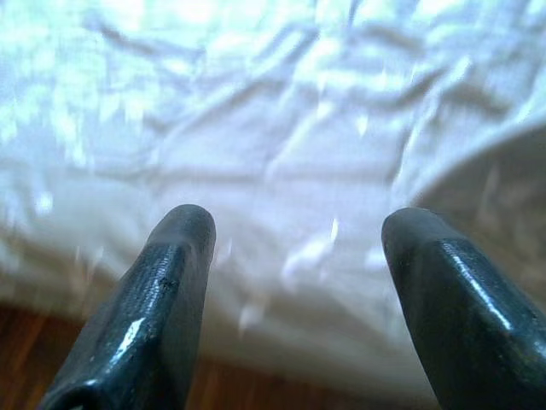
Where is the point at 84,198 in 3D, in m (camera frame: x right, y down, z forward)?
(-0.218, -0.008, 0.394)

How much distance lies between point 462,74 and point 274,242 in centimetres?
29.5

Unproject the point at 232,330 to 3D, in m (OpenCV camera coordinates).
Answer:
(-0.045, 0.128, 0.356)

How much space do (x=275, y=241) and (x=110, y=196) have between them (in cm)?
19.8

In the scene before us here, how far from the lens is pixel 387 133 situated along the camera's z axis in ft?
1.26

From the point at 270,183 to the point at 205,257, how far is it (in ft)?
0.92

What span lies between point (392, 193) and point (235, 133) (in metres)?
0.19

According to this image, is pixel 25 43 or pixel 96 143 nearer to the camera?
pixel 96 143

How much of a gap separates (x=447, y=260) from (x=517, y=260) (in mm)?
293

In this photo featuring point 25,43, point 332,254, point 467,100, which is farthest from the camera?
point 25,43

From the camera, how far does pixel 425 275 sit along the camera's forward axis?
0.08 metres

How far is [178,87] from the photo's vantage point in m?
0.45

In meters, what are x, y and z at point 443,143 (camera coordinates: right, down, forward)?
(0.179, -0.067, 0.371)

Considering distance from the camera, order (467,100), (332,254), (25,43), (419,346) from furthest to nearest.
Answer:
1. (25,43)
2. (467,100)
3. (332,254)
4. (419,346)

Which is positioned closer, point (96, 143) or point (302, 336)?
point (302, 336)

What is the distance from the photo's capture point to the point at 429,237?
0.08m

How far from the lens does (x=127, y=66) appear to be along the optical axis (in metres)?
0.48

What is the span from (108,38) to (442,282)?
590mm

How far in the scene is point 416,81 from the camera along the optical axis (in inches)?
16.14

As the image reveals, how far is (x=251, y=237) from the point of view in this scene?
13.67 inches

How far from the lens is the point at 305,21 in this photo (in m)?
0.48

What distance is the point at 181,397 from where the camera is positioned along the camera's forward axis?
0.232 feet

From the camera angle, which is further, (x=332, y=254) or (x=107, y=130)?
(x=107, y=130)
